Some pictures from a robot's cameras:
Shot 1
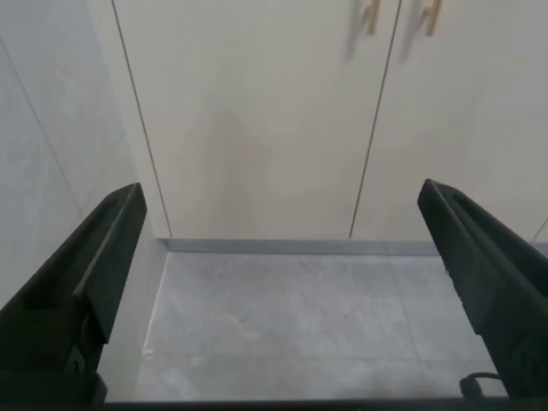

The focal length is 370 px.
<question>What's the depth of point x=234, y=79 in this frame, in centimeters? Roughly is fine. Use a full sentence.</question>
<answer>Point x=234, y=79 has a depth from the camera of 59 cm.</answer>
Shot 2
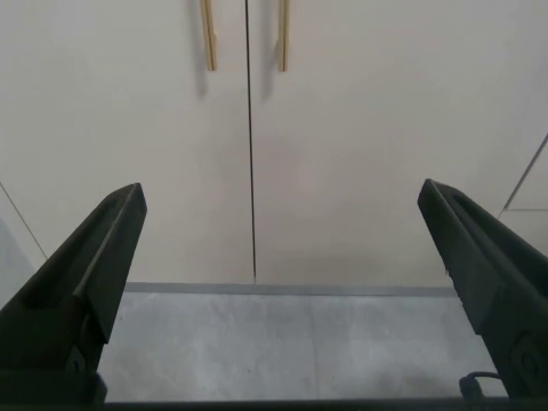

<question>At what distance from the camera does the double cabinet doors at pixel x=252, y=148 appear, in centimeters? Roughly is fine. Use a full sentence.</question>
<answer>The camera is separated from the double cabinet doors at pixel x=252, y=148 by 52 cm.</answer>
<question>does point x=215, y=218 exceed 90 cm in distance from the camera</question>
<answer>No.</answer>
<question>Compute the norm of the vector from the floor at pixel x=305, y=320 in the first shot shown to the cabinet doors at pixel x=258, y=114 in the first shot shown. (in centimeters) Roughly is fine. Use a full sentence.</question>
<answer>The floor at pixel x=305, y=320 in the first shot shown and the cabinet doors at pixel x=258, y=114 in the first shot shown are 46 cm apart.</answer>
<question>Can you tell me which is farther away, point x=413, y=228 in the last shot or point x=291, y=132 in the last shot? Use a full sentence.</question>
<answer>Comparing point x=413, y=228 in the last shot with point x=291, y=132 in the last shot, the object at greater depth is point x=413, y=228 in the last shot.</answer>
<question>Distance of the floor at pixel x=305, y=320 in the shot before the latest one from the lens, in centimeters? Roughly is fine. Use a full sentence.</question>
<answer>The camera sees the floor at pixel x=305, y=320 in the shot before the latest one at a depth of 82 cm.</answer>
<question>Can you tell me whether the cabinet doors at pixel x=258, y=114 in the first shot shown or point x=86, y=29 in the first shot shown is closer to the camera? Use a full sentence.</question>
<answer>Of the cabinet doors at pixel x=258, y=114 in the first shot shown and point x=86, y=29 in the first shot shown, the one in front from the camera's view is point x=86, y=29 in the first shot shown.</answer>
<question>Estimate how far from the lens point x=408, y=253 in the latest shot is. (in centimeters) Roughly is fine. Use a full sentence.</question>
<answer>From the lens, point x=408, y=253 in the latest shot is about 67 cm away.</answer>
